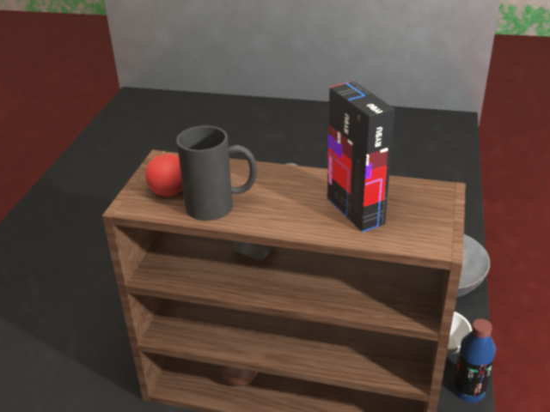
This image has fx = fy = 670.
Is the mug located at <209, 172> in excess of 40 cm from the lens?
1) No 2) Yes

2

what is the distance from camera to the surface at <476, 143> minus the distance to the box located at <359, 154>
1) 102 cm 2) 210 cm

1

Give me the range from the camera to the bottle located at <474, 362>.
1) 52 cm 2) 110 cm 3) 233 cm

2

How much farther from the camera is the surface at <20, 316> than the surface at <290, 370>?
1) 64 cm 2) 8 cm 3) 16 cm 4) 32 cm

4

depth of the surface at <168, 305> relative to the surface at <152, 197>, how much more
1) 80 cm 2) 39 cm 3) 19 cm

3

